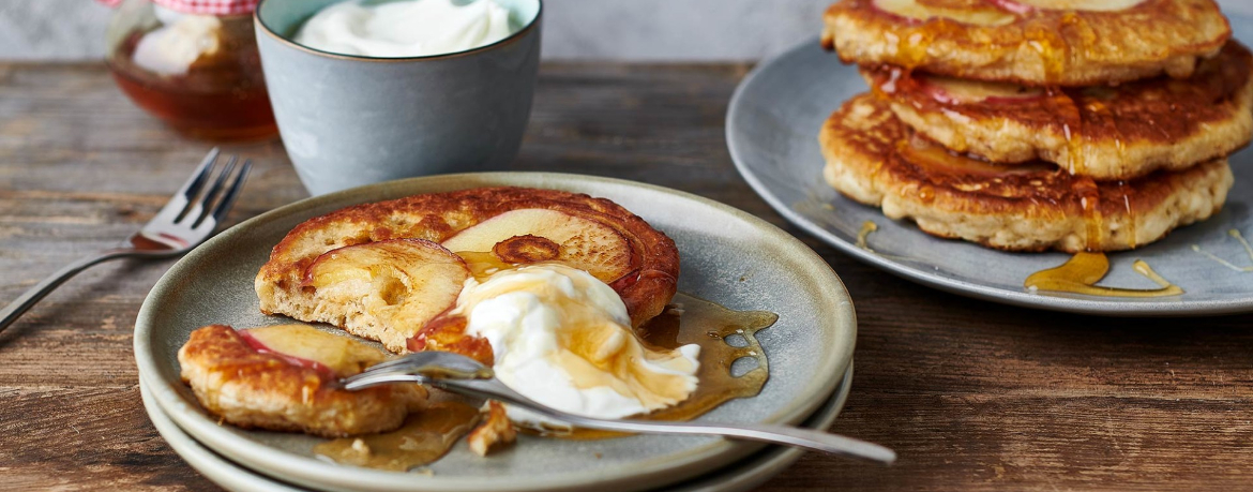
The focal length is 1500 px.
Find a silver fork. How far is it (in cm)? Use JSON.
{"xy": [493, 389], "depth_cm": 39.8}
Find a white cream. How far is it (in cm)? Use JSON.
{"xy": [572, 344], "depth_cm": 41.5}
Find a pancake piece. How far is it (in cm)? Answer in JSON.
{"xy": [457, 243], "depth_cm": 47.9}
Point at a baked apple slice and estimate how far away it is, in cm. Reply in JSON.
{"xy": [549, 241], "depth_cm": 47.3}
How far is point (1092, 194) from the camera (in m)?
0.519
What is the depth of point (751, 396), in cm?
42.1
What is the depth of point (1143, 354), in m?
0.487
